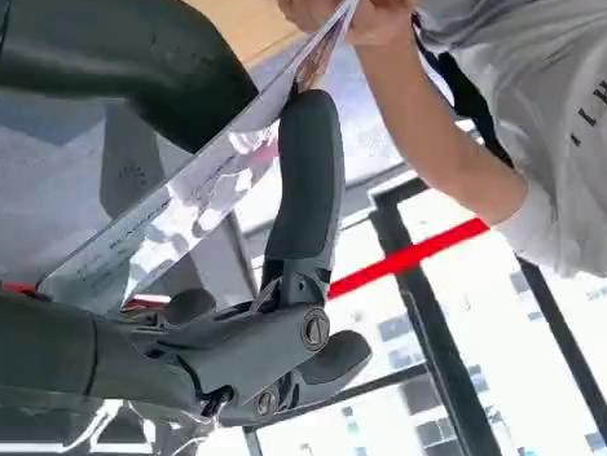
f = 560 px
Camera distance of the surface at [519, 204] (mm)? Roughly 719 mm from the viewpoint.
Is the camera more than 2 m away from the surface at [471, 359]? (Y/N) Y
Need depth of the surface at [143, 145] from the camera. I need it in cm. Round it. Around 133 cm.
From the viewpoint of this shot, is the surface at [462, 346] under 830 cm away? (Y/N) Y
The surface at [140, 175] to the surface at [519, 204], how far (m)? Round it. It's about 0.90 m.
